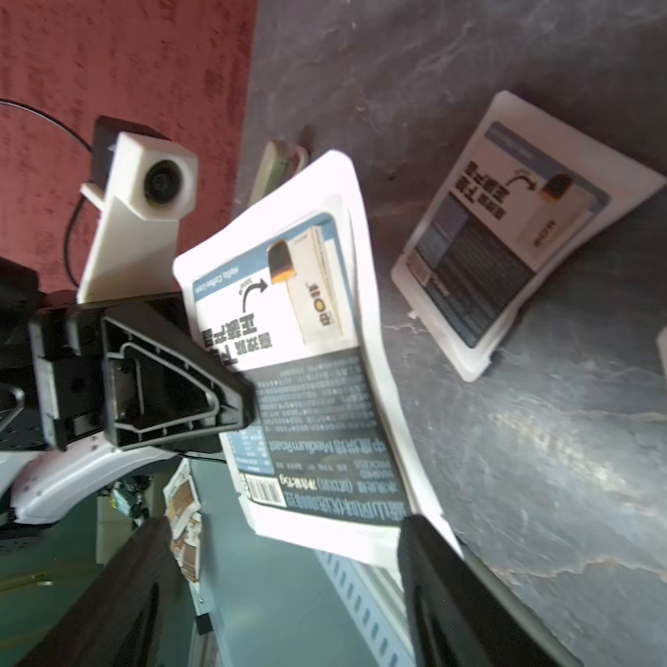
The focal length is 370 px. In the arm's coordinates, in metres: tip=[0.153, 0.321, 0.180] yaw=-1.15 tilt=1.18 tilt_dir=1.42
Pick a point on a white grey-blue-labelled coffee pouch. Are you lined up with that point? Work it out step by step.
White grey-blue-labelled coffee pouch: pixel (305, 376)
Going straight down, the gripper lands at: (409, 509)
Gap right in the picture ≈ -0.023 m
Gap up in the picture ≈ 0.038 m
Picture right, in the arm's axes = (cos(yaw), sin(yaw)) = (cos(-1.15), sin(-1.15)) = (0.408, -0.913)
Picture up, in the arm's axes = (-sin(yaw), cos(yaw)) = (0.913, 0.408)
Move = gap right * picture right + gap up * picture up = -0.023 * (0.408, -0.913) + 0.038 * (0.913, 0.408) = (0.025, 0.037) m
Target = tip + move = (0.153, 0.321) + (0.025, 0.037) = (0.178, 0.358) m
Length of the move = sqrt(0.025^2 + 0.037^2) = 0.045 m
Lined up (within 0.02 m)? 0.045 >= 0.02, so no
